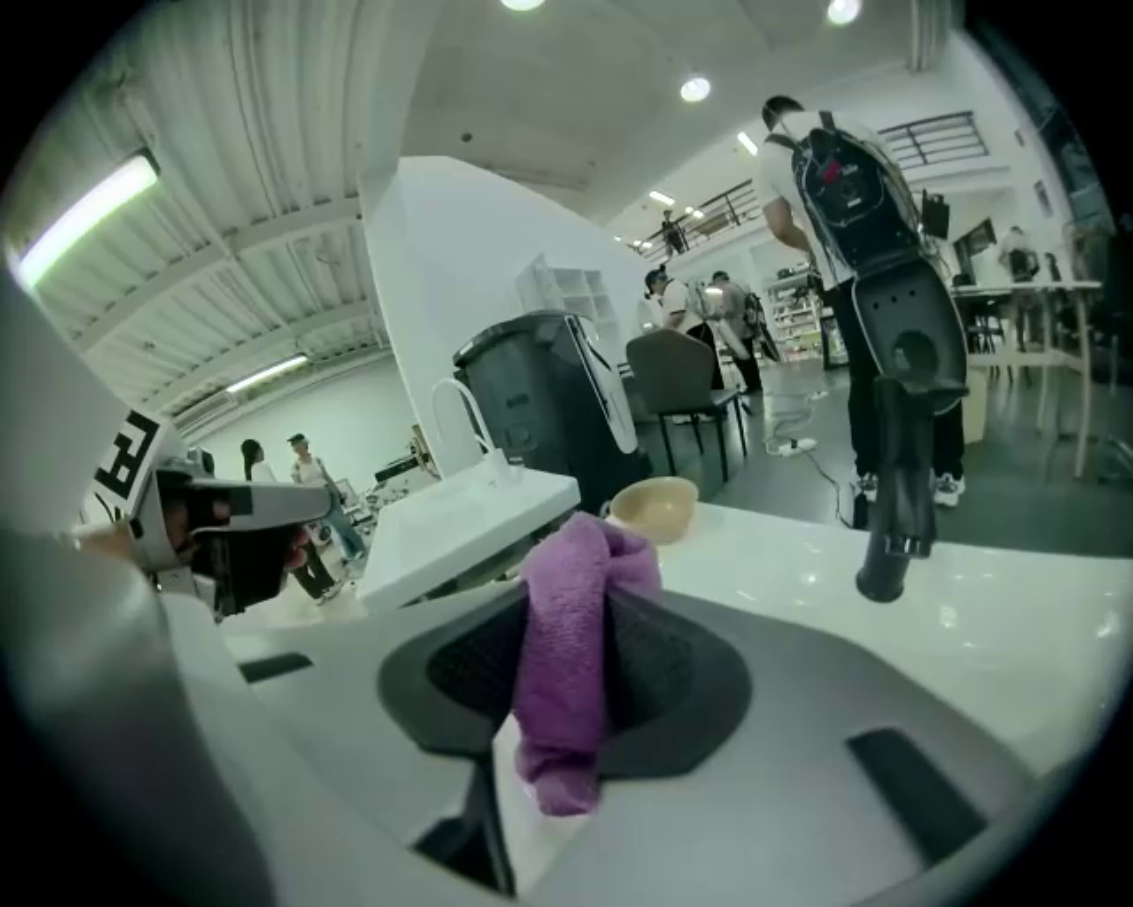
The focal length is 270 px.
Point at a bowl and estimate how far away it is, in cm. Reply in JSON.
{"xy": [655, 503], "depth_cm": 35.4}
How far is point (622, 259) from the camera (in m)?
2.886
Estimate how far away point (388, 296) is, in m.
1.060
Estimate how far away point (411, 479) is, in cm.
139.4
